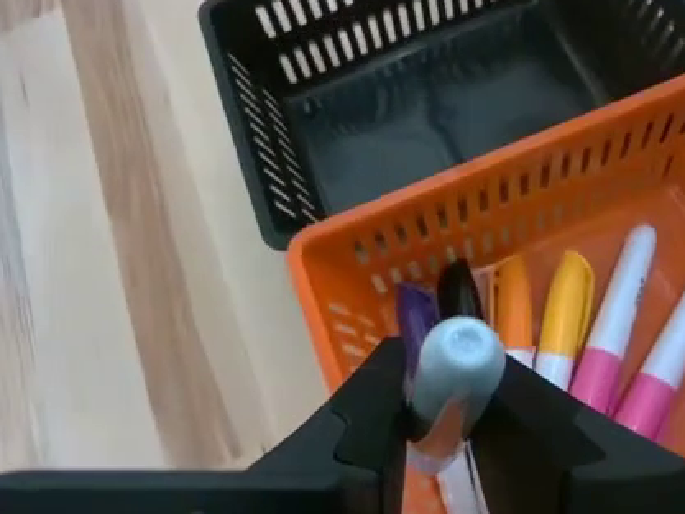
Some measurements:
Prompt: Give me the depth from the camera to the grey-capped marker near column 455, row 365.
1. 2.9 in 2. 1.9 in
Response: 1. 2.9 in

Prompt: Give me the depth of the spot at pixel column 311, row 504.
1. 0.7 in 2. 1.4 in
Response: 2. 1.4 in

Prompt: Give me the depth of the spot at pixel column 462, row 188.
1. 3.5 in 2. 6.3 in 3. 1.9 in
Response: 2. 6.3 in

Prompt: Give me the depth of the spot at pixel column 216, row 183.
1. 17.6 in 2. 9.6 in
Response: 2. 9.6 in

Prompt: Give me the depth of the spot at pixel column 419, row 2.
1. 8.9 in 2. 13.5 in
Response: 1. 8.9 in

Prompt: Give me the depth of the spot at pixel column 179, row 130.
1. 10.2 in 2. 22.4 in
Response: 1. 10.2 in

